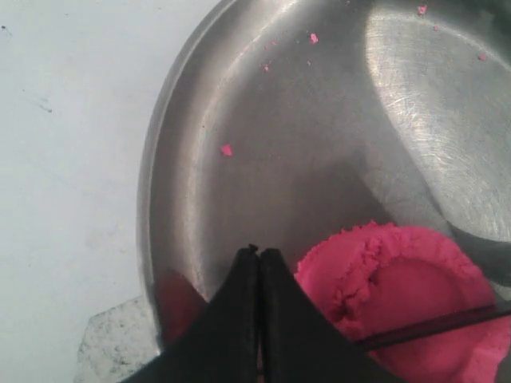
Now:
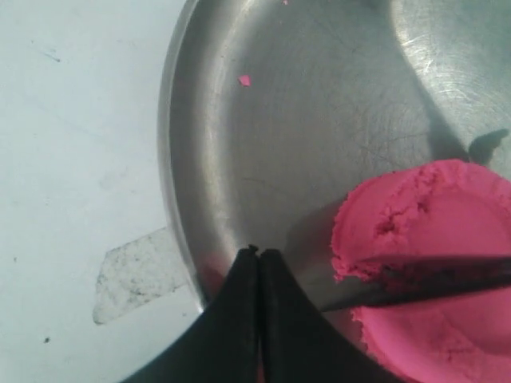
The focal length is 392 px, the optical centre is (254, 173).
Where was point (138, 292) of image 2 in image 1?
[122, 361]
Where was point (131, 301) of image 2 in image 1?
[114, 371]
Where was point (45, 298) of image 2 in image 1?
[23, 368]
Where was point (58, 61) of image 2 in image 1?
[50, 111]
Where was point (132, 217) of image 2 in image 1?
[119, 279]
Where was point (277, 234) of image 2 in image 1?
hidden
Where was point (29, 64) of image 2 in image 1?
[19, 114]
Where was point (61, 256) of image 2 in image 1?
[42, 322]
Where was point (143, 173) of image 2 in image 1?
[132, 232]
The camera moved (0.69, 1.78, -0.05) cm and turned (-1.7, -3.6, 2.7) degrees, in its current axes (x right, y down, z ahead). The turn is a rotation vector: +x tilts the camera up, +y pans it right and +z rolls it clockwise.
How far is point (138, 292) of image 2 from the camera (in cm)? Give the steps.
Same point in image 1: (122, 361)
Lens distortion: small
Without the rotation = (122, 361) rotated by (1.7, 3.6, -2.7) degrees = (159, 349)
Disparity in y = 349 - 292 = 57 px
Pixels from centre = 349 - 173 = 176 px
Depth = (focal length * move down - pixels from centre * move ahead) / disparity = (392 * 1.78 - 176 * (-0.05)) / 57 = (697.76 - (-8.8)) / 57 = 706.56 / 57 = 12.4 cm
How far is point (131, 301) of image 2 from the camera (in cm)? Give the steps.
Same point in image 1: (114, 371)
Lens distortion: small
Without the rotation = (114, 371) rotated by (1.7, 3.6, -2.7) degrees = (152, 359)
Disparity in y = 359 - 301 = 58 px
Pixels from centre = 359 - 173 = 186 px
Depth = (focal length * move down - pixels from centre * move ahead) / disparity = (392 * 1.78 - 186 * (-0.05)) / 58 = (697.76 - (-9.3)) / 58 = 707.06 / 58 = 12.2 cm
